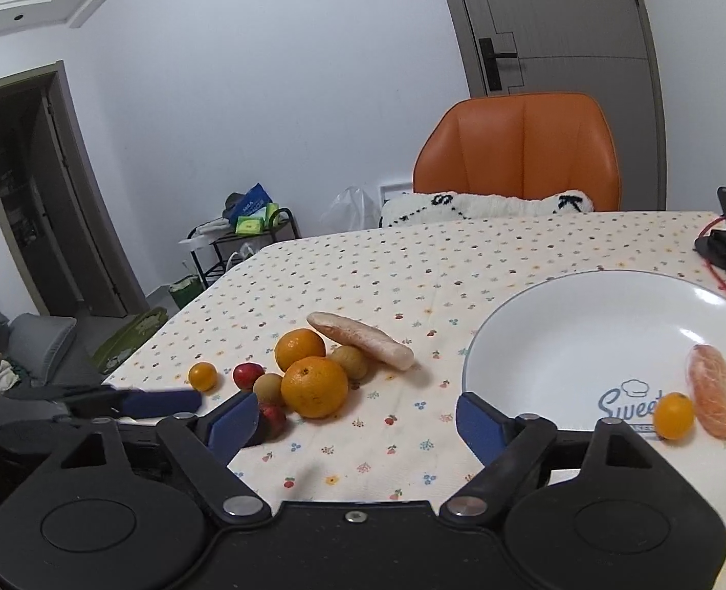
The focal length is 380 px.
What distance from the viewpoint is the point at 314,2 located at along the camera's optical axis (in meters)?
1.387

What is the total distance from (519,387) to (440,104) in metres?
1.592

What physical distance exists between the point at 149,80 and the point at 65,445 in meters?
2.545

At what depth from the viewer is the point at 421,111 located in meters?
1.546

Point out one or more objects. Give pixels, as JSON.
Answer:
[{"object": "peeled citrus segment", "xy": [715, 397]}]

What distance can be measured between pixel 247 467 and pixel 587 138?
2.422 ft

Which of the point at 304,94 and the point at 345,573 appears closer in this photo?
the point at 345,573

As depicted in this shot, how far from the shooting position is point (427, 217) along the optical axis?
2.541ft

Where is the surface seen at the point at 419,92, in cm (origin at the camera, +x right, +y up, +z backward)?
(25.0, 89.4, -150.4)

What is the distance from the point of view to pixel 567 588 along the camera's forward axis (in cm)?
3.3

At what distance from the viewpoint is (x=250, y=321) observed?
392 millimetres

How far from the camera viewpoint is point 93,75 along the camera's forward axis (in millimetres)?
1879

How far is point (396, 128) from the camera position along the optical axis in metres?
1.623

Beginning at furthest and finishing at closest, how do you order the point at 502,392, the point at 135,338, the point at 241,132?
1. the point at 135,338
2. the point at 241,132
3. the point at 502,392

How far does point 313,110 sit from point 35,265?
3218 millimetres

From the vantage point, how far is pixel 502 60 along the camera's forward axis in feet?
4.282

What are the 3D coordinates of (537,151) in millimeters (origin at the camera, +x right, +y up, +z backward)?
(368, 304, -705)

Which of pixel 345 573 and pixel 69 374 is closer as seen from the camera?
pixel 345 573
